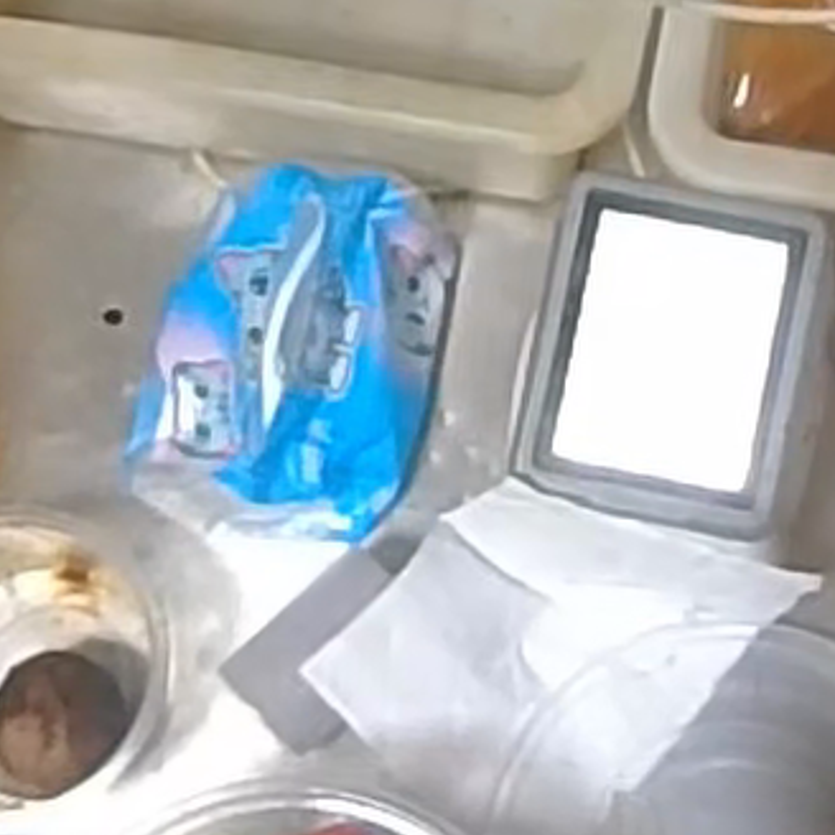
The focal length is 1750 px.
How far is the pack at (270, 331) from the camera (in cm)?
59.9
